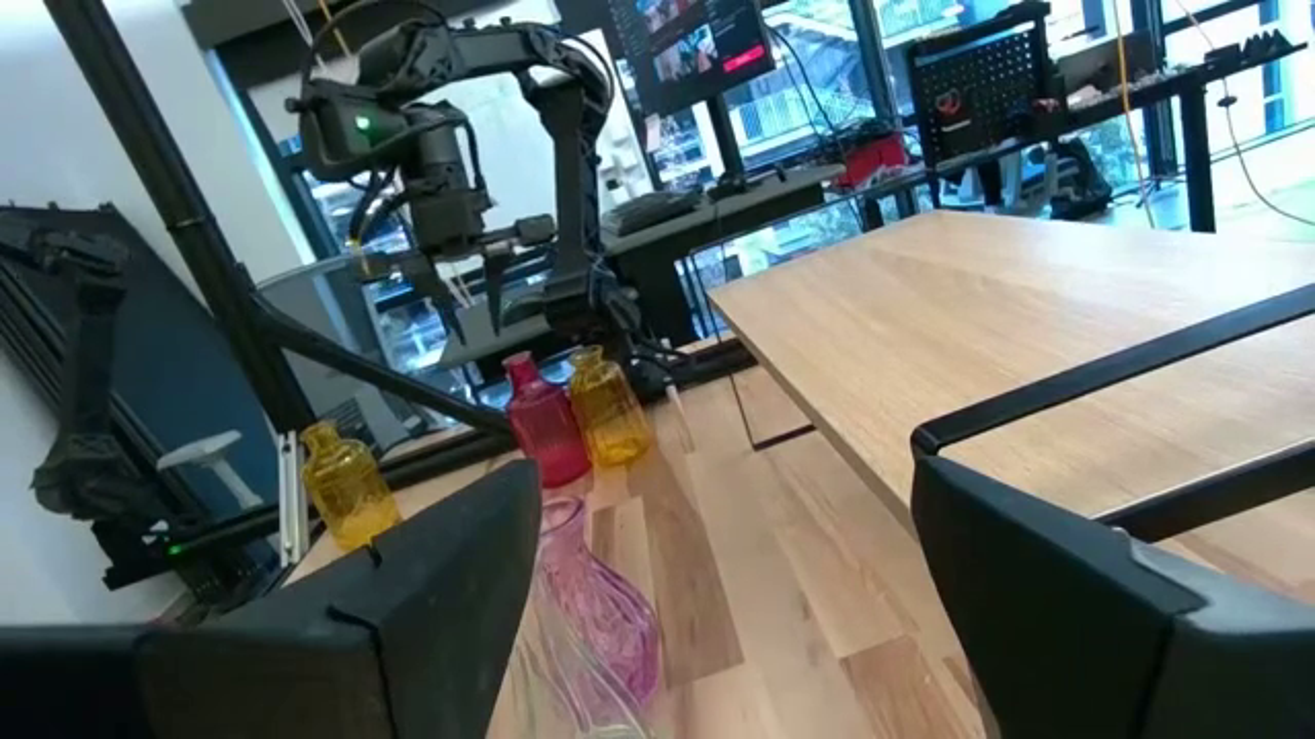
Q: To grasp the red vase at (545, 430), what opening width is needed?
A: 61mm
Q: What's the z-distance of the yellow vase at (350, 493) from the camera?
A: 626mm
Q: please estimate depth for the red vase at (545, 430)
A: 641mm
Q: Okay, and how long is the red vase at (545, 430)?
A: 133mm
